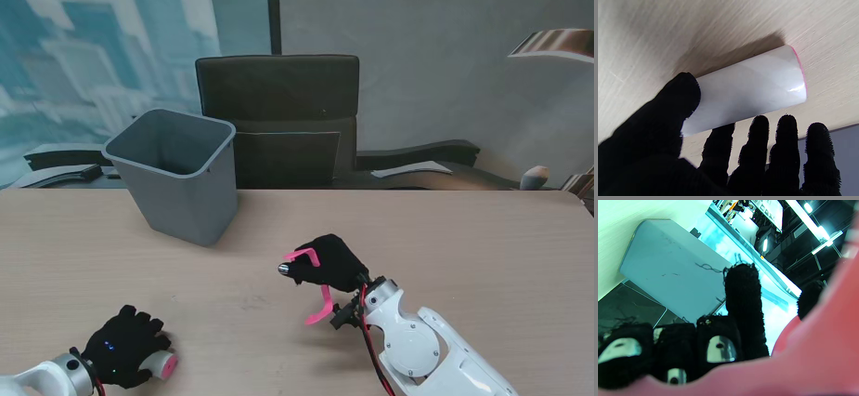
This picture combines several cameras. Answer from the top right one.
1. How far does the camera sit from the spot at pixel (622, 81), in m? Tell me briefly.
The estimated depth of the spot at pixel (622, 81) from the camera is 0.126 m.
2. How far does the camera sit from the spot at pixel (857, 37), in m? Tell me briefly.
The estimated depth of the spot at pixel (857, 37) from the camera is 0.113 m.
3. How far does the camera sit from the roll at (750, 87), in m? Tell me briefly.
The estimated depth of the roll at (750, 87) from the camera is 0.096 m.
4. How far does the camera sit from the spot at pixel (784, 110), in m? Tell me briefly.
The estimated depth of the spot at pixel (784, 110) from the camera is 0.201 m.
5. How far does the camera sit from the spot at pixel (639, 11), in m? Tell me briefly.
The estimated depth of the spot at pixel (639, 11) from the camera is 0.086 m.
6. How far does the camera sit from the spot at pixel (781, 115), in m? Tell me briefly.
The estimated depth of the spot at pixel (781, 115) from the camera is 0.212 m.
